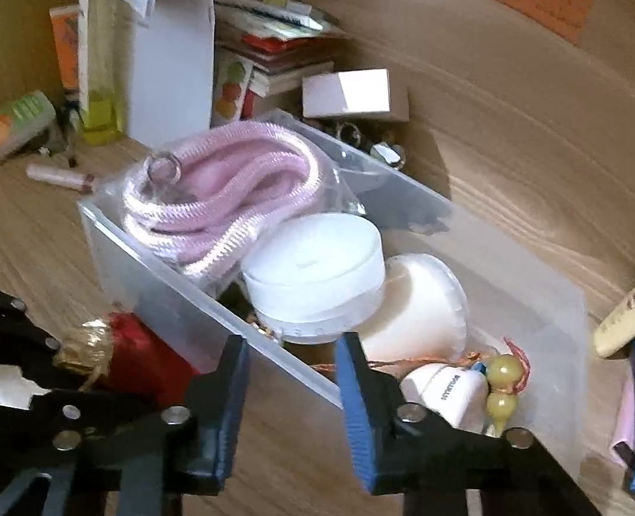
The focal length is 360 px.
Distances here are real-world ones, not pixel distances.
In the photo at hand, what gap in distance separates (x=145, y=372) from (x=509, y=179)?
1.028 feet

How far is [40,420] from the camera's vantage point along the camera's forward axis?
85mm

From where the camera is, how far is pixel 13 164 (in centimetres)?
25.6

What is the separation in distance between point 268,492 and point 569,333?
19.3 centimetres

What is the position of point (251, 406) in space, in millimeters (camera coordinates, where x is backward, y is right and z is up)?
(-171, -32, -75)

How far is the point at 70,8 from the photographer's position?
0.248 meters

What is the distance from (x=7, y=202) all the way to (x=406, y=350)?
322 millimetres

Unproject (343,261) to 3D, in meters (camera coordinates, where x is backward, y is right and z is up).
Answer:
(-0.148, 0.010, -0.002)

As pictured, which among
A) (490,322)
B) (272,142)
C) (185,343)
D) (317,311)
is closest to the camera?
(317,311)

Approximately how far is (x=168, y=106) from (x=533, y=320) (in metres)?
0.331

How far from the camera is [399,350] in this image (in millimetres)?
158

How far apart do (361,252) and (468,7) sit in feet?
0.787

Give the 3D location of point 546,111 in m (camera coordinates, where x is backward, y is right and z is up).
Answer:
(-0.240, 0.192, 0.119)

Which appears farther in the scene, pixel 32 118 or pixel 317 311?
pixel 32 118

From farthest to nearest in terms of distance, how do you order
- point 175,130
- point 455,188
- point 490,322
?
point 455,188, point 175,130, point 490,322

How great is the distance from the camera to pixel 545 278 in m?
0.205

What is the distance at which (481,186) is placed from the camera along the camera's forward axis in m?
0.307

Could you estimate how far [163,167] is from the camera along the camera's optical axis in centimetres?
16.3

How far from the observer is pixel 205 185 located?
172mm

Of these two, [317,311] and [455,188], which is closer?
[317,311]

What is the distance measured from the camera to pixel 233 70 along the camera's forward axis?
248 millimetres

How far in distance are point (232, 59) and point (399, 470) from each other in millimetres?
276
